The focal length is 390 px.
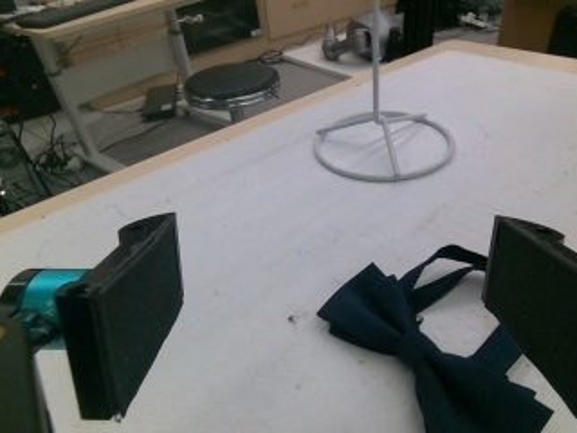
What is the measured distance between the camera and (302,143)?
0.419m

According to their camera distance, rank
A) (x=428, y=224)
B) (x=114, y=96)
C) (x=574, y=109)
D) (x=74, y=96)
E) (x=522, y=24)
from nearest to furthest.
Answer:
(x=428, y=224)
(x=574, y=109)
(x=74, y=96)
(x=522, y=24)
(x=114, y=96)

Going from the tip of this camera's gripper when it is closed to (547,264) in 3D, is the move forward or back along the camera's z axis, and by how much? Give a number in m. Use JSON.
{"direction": "back", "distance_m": 0.036}

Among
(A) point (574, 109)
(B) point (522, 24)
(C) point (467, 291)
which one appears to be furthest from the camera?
(B) point (522, 24)

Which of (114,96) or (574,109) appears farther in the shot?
(114,96)

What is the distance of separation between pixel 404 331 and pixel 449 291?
0.055 m

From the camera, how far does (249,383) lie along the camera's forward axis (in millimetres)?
213

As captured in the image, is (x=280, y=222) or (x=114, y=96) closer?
(x=280, y=222)

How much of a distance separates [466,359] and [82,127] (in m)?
1.799

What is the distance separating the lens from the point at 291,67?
2611 millimetres

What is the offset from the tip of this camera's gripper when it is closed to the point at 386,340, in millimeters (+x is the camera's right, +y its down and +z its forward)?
(42, 59, 97)

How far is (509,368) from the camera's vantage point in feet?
0.642

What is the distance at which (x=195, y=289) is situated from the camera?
0.272 meters

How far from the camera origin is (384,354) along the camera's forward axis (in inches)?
8.52

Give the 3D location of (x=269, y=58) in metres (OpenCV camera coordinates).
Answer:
(-0.134, -1.121, 2.777)

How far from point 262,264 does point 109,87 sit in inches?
68.83

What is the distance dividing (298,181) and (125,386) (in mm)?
301

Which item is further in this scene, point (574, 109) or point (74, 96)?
point (74, 96)

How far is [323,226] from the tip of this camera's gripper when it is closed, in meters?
0.196

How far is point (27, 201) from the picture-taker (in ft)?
4.786

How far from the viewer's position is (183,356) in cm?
23.1

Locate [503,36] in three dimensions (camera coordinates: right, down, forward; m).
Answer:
(1.154, -0.962, 2.065)

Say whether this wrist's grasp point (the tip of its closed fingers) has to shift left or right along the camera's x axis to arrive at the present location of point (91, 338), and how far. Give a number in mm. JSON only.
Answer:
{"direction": "left", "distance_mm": 44}

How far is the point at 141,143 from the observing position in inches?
76.09

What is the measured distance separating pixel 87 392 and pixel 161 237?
3.3cm

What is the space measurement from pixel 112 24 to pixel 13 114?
1517mm

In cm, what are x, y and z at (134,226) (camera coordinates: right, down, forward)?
(-3.6, 0.2, 9.1)
